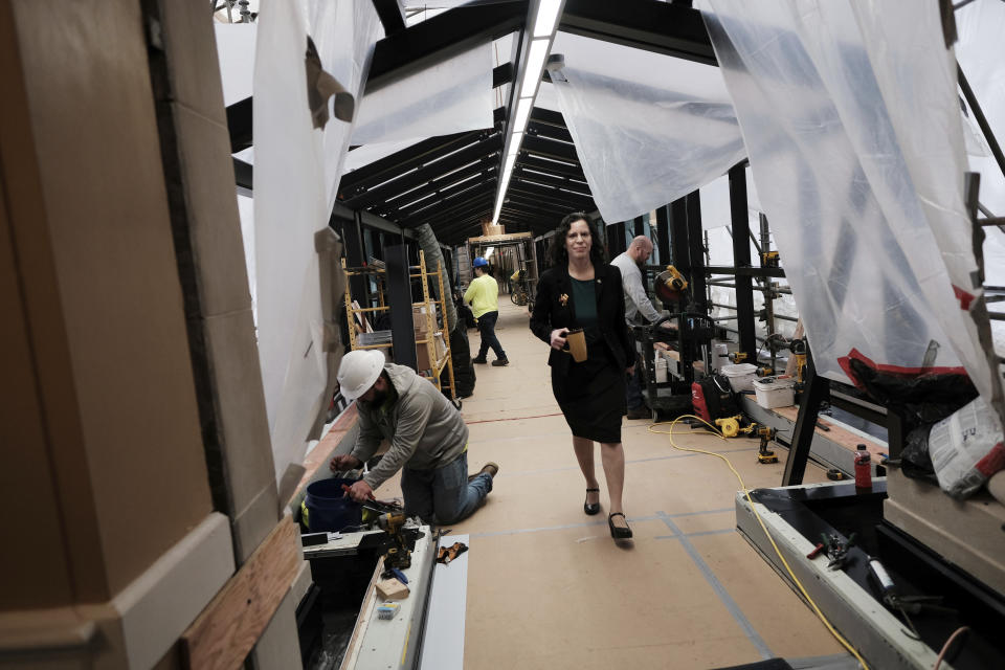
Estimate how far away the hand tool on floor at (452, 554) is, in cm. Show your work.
Edges: (436, 561), (465, 543)
Actual size across the view ~ 20.1 cm
Apparent size = sqrt((465 - 436)**2 + (561 - 543)**2) = 34 px
Focal length ~ 580 px
Distance = focal length * actual size / apparent size = 580 * 20.1 / 34 = 342.9 cm
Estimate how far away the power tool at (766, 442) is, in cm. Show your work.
Edges: (762, 426), (769, 464)
Actual size across the view ~ 29.6 cm
Apparent size = sqrt((769 - 762)**2 + (464 - 426)**2) = 39 px
Distance = focal length * actual size / apparent size = 580 * 29.6 / 39 = 440.2 cm
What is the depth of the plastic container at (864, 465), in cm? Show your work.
Edges: (861, 443), (863, 492)
Actual size across the view ~ 23.9 cm
Apparent size = sqrt((863 - 861)**2 + (492 - 443)**2) = 49 px
Distance = focal length * actual size / apparent size = 580 * 23.9 / 49 = 282.9 cm
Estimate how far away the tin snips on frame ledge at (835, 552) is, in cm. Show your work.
Edges: (834, 534), (834, 570)
Actual size across the view ~ 13.7 cm
Apparent size = 570 - 534 = 36 px
Distance = focal length * actual size / apparent size = 580 * 13.7 / 36 = 220.7 cm
